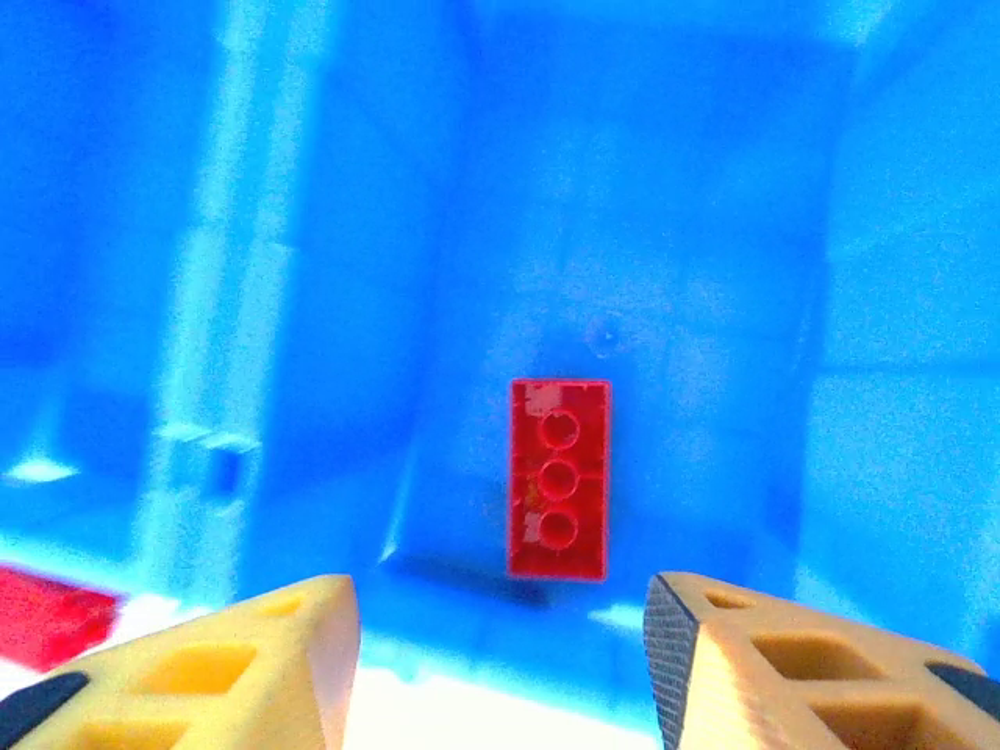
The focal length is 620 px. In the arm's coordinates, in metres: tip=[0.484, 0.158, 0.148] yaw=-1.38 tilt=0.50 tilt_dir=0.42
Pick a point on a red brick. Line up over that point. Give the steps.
Red brick: pixel (558, 477)
Where the gripper would land: (540, 495)
Offset right in the image ≈ 0.005 m
Offset up in the image ≈ 0.006 m
Image right, in the arm's axes = (cos(yaw), sin(yaw)) = (cos(-1.38), sin(-1.38)) = (0.190, -0.982)
Image up, in the arm's axes = (-sin(yaw), cos(yaw)) = (0.982, 0.190)
Move = offset right × image right + offset up × image up = 0.005 × (0.190, -0.982) + 0.006 × (0.982, 0.190) = (0.007, -0.004) m
Target = tip + move = (0.484, 0.158) + (0.007, -0.004) = (0.491, 0.154) m
Length of the move = √(0.007² + (-0.004)²) = 0.008 m
Lined up before moving (within 0.02 m)? 0.008 < 0.02, so yes
